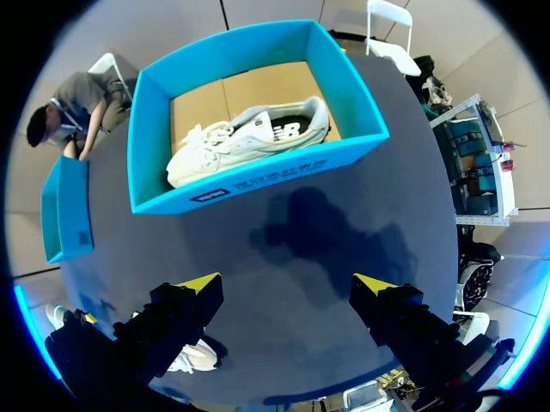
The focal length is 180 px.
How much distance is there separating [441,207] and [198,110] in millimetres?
646

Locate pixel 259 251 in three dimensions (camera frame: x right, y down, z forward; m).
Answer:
(-0.052, 0.075, 0.330)

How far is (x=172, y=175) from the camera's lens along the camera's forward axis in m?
0.26

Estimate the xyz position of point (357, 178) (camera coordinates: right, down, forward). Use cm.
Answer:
(14.1, -6.6, 34.1)

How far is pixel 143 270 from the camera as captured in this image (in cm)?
31.7

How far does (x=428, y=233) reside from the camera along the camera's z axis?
34.8cm

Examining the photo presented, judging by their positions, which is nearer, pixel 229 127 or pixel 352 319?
pixel 229 127

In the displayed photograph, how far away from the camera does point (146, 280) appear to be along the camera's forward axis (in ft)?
1.04

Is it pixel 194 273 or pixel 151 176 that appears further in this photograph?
pixel 194 273

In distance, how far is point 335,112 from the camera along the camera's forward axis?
1.038 feet

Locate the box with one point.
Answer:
(259,184)

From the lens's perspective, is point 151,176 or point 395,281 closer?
point 151,176

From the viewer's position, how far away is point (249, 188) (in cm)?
29.7

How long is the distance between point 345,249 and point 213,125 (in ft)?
1.06

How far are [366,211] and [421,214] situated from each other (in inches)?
6.41

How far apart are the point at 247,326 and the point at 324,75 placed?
1.812ft

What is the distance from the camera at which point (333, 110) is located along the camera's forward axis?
32.4cm

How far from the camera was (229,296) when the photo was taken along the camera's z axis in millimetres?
326
